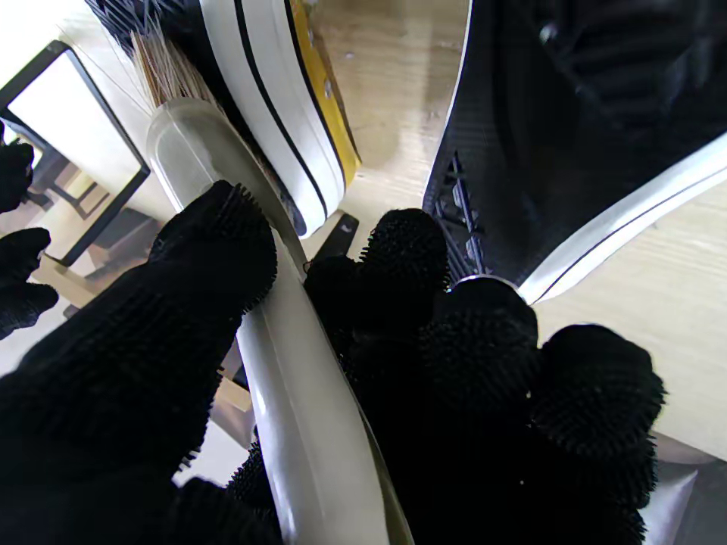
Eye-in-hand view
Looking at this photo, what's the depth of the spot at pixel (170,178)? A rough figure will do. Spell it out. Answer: thirteen centimetres
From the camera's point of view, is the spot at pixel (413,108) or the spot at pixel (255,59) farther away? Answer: the spot at pixel (413,108)
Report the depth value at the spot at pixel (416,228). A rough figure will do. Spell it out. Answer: ten centimetres
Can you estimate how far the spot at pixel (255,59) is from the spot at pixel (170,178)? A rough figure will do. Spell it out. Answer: six centimetres
